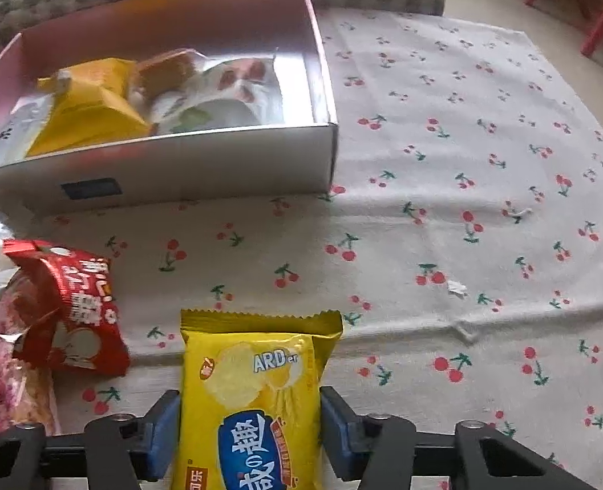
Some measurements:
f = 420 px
Q1. Does point <300, 229> appear closer to the camera than point <81, 319> in this picture? (Y/N)
A1. N

Q2. What is the depth value of point <553, 218>? No need to be exact.
A2. 21 cm

Q3. In terms of depth, which comes first from the camera: point <256, 433> or point <96, 163>?
A3. point <256, 433>

Q4. Say which is nearer to the lens: point <96, 357> or point <379, 39>.
A4. point <96, 357>

Q5. Estimate, in the real 3D scene, the distance from point <300, 229> to point <256, 433>. No need to be exact.
A5. 11 cm

